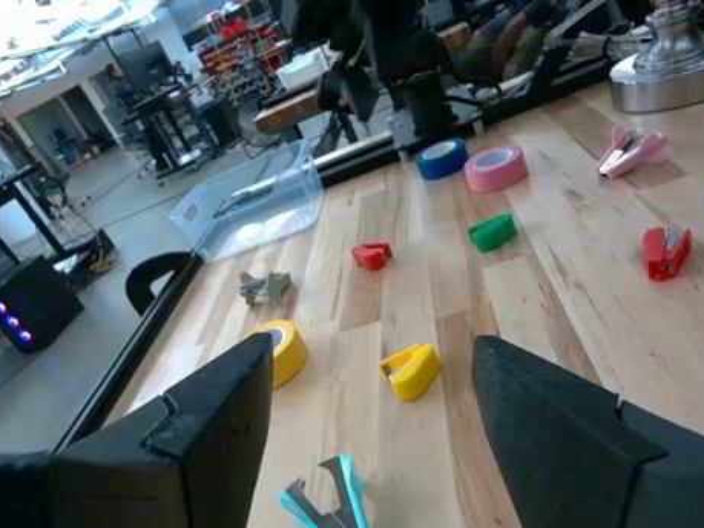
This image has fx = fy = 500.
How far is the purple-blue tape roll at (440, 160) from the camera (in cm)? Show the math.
Actual size ≈ 6.0 cm
Edge pixels: (417, 167), (465, 151)
Size in pixels = √((465 − 417)² + (167 − 151)²) = 51 px
Depth = focal length × actual size / size in pixels = 500 × 6.0 / 51 = 58.8 cm
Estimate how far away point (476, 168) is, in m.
0.53
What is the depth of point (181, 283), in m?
0.66
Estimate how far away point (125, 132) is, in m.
5.09
